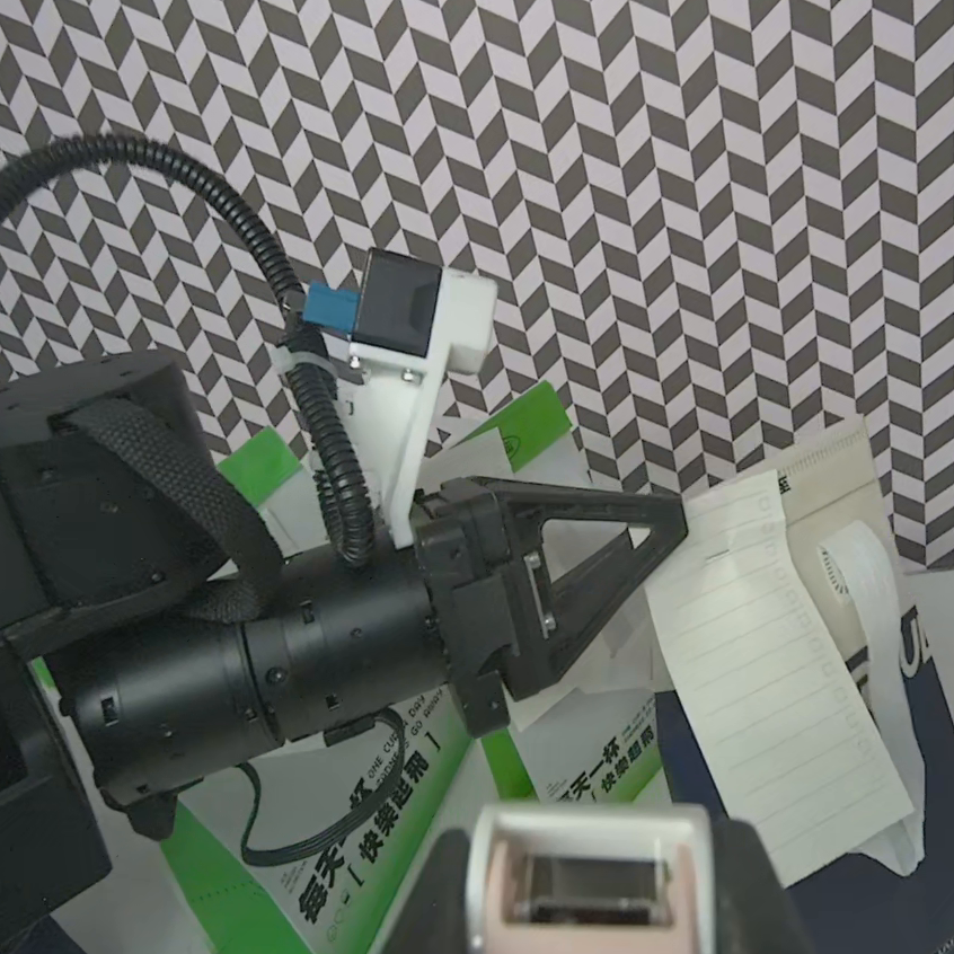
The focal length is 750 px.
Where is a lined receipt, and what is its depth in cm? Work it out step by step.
Location: (804, 774)
Edges: (685, 713), (837, 652)
Size in the image = sqrt((837 - 685)**2 + (713 - 652)**2) = 164 px
Actual size ~ 6.0 cm
Distance = focal length * actual size / size in the image = 750 * 6.0 / 164 = 27.4 cm
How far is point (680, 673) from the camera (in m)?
0.287
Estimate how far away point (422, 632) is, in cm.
24.0
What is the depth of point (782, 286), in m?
0.539
